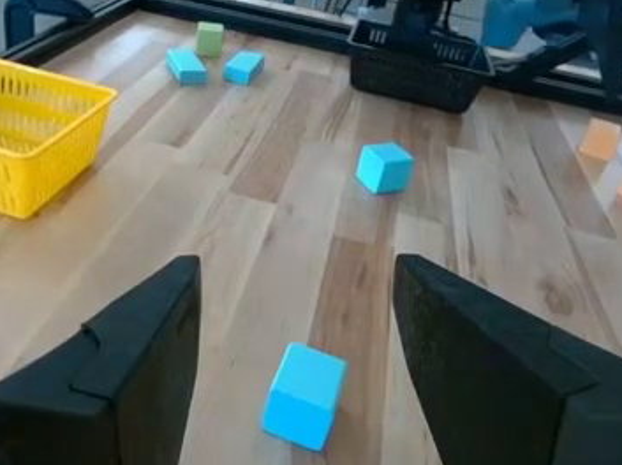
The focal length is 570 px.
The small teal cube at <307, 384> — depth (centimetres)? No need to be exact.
The range from the camera to the small teal cube at <307, 384> is 26 cm.
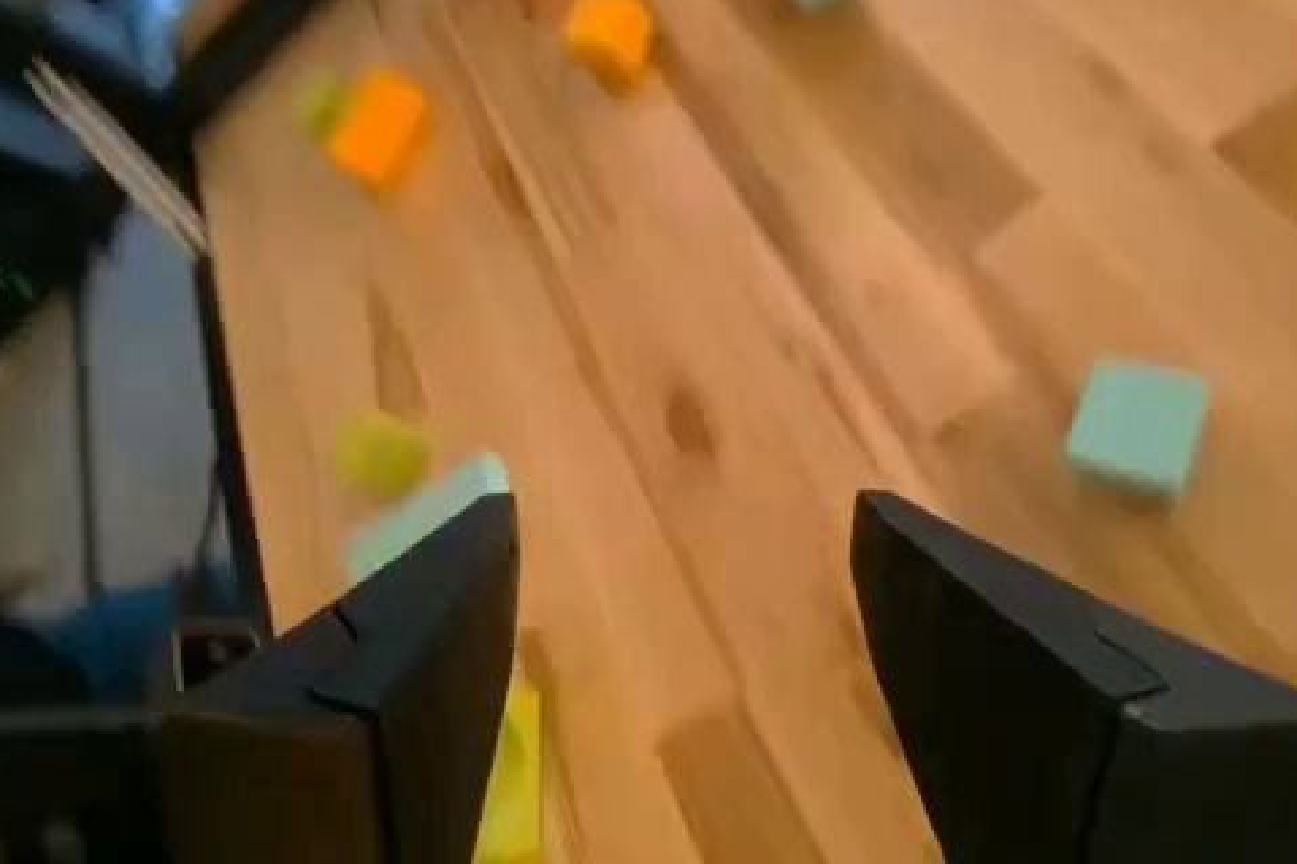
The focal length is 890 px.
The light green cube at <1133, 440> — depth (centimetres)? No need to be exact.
The range from the camera to the light green cube at <1133, 440> is 24 cm.
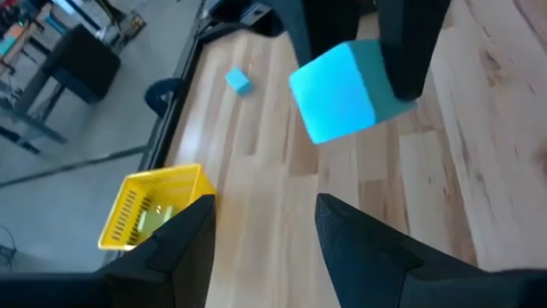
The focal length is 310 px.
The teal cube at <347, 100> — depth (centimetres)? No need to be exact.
The range from the camera to the teal cube at <347, 100> is 11 cm.
